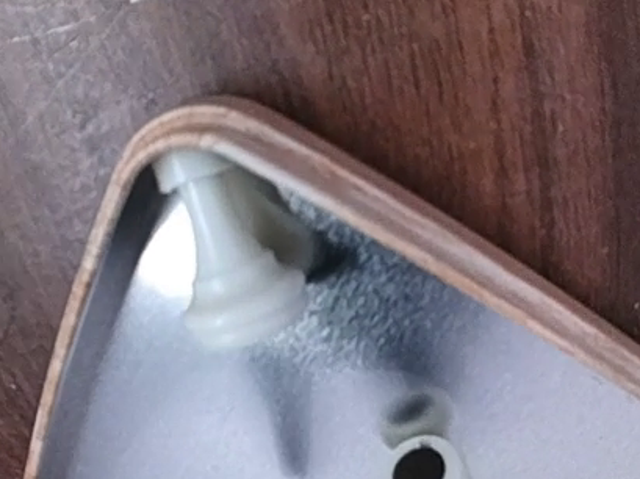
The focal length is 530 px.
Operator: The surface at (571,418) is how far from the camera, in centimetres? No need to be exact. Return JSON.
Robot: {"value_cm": 9}
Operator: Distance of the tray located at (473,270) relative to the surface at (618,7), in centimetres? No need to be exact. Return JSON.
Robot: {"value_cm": 4}
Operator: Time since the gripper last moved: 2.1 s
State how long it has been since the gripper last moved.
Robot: It has been 2.1 s since the gripper last moved.
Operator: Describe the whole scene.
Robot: A shiny silver-grey tray with a brown rim sits on a dark brown wood-grain surface. A pale, off-white piece shaped like a chess piece is in the tray's corner. Near the bottom edge is part of a white round object with a black centre.
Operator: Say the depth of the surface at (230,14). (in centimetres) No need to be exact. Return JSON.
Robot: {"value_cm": 7}
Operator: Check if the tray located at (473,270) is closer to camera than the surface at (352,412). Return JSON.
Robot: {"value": true}
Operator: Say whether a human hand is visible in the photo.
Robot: No, there is no human hand in view.
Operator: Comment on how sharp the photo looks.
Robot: The photo looks somewhat soft and blurry, with little fine detail.
